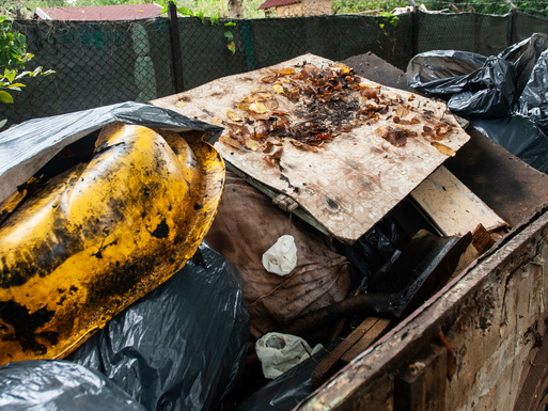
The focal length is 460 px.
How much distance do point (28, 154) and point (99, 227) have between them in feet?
0.91

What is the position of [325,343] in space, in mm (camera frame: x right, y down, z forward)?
(201, 533, 1788)

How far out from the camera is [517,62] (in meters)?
3.89

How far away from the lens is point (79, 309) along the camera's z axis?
116 cm

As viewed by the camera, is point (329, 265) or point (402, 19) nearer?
point (329, 265)

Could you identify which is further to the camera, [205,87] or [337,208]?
[205,87]

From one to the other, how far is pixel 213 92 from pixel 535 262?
1.95 metres

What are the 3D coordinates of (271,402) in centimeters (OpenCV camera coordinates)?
(0, 56, 131)

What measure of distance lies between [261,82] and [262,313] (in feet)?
5.03

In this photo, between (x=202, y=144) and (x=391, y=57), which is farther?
(x=391, y=57)

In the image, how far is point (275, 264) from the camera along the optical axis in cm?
182

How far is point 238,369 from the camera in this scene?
1.42 m

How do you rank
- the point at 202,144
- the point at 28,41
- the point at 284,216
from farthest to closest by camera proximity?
the point at 28,41 > the point at 284,216 > the point at 202,144

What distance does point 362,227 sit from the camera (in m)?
1.88

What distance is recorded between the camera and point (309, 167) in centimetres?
210

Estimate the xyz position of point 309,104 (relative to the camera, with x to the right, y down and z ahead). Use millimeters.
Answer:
(211, -599, 2704)

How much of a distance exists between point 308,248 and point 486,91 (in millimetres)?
1868

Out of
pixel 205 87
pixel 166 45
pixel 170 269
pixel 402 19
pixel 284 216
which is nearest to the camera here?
pixel 170 269

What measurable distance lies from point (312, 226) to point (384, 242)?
455mm

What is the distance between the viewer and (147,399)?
3.75 feet

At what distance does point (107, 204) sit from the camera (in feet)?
3.78

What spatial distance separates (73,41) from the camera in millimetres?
3428

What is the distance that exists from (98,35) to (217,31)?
103cm
